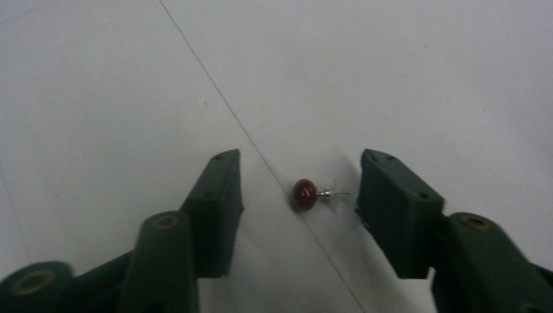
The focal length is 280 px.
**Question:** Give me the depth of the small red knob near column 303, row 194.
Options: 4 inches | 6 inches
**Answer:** 4 inches

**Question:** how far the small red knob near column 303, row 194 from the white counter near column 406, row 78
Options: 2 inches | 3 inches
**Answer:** 3 inches

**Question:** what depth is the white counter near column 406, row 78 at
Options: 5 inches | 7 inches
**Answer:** 5 inches

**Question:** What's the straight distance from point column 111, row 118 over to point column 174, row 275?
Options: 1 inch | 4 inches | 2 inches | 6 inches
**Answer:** 4 inches

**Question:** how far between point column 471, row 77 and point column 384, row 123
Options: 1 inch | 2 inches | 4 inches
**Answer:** 2 inches

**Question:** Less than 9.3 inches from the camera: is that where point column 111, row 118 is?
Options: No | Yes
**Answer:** Yes

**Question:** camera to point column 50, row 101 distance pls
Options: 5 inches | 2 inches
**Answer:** 5 inches

